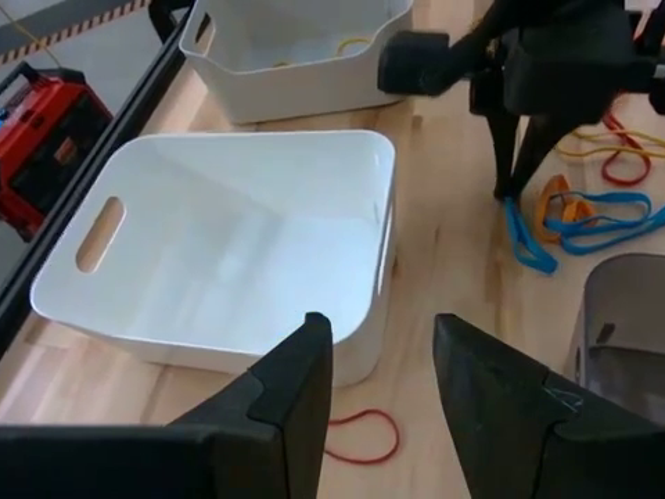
which direction should the robot hand go, and how much, to face the white basket located at (286, 33) straight on Answer: left: 7.2 cm, then up: 11.3 cm
How far does the TCP still need to travel forward to reach the level of the white basket located at (286, 33)? Answer: about 42.8 cm
